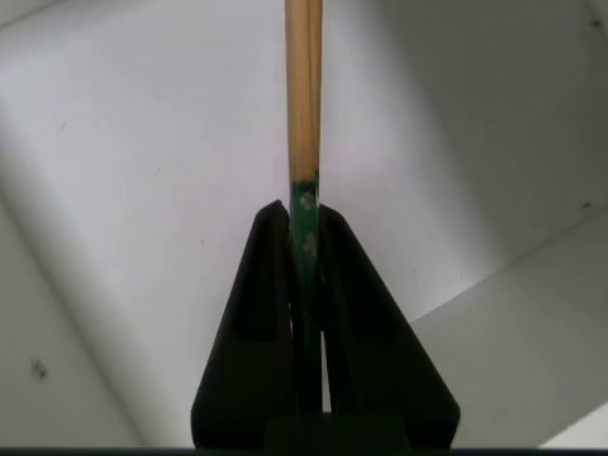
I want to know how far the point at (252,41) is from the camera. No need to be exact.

about 0.27 meters

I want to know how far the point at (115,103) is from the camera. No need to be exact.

about 0.25 meters

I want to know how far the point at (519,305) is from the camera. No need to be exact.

about 0.24 meters

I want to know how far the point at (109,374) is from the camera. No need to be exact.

about 0.25 meters

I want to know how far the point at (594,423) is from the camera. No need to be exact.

about 0.16 meters

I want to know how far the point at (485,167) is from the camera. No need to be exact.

about 0.30 meters

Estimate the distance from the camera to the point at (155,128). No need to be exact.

about 0.26 meters

